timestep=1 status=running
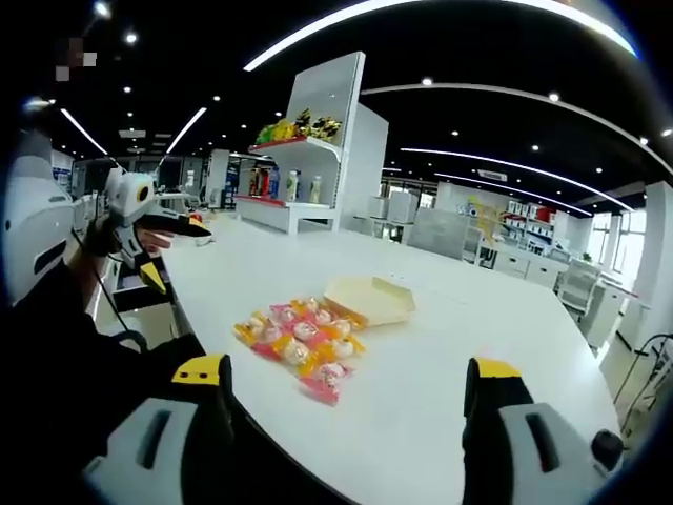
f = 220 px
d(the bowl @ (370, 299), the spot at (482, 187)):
637.3 cm
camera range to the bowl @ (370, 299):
51.7 cm
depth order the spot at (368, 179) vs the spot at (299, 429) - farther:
The spot at (368, 179)
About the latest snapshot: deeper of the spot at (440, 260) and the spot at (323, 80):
The spot at (323, 80)
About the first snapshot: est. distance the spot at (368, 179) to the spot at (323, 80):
221.8 cm
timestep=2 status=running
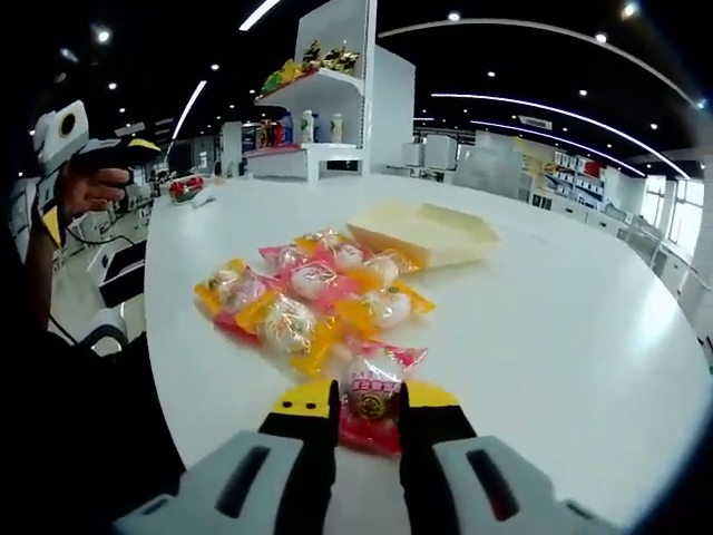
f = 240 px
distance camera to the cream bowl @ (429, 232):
34.3 cm
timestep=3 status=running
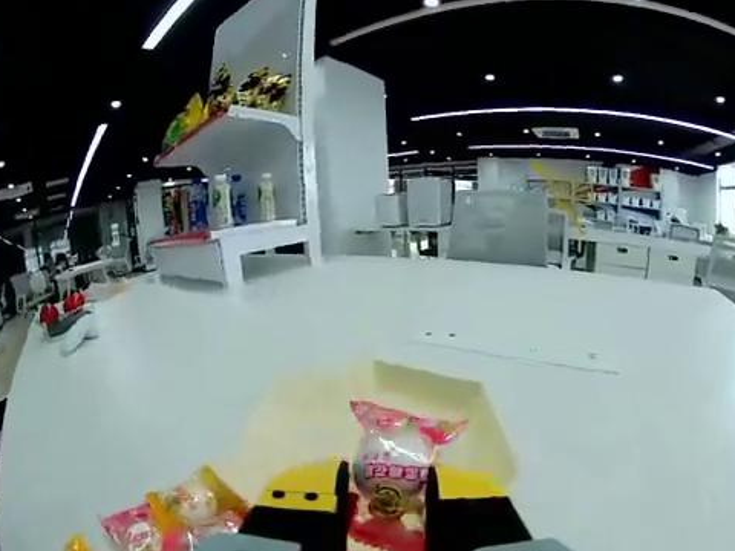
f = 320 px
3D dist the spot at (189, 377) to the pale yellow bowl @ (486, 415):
36.1 cm
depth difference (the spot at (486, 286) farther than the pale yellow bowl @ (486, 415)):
46.3 cm
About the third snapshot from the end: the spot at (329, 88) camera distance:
125.6 cm
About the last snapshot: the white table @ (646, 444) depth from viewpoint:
16.7 cm
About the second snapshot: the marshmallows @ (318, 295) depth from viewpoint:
18.0 cm
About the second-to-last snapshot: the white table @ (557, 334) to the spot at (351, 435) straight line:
19.0 cm
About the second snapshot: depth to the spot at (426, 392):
9.1 cm
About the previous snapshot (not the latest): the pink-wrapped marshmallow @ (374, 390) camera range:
9.8 cm
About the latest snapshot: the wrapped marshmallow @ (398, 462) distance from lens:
9.5 cm
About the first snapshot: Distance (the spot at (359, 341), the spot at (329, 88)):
160.3 cm
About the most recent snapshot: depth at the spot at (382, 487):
9.1 cm
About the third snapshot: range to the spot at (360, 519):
8.8 cm
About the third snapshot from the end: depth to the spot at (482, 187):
524.6 cm
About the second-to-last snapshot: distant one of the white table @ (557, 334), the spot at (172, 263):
The spot at (172, 263)
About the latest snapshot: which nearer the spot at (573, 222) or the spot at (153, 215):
The spot at (573, 222)
